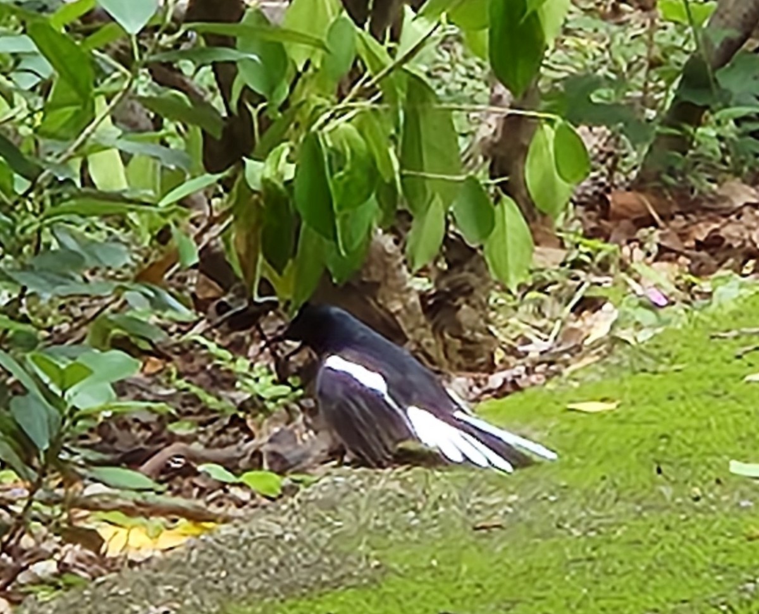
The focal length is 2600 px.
1. The black and white bird seen at (396,399) is how far from the camera?
The black and white bird seen at (396,399) sits about 1.77 m away.
2. Under 1 m from the camera, the wilted yellow leaf seen at (148,537)?
no
3. the depth at the spot at (415,323)?
The camera is 2.20 m from the spot at (415,323).
4. distance from camera to the spot at (12,66)?
1.19 m.
5. please estimate depth for the spot at (391,98)
I'd estimate 1.14 m.
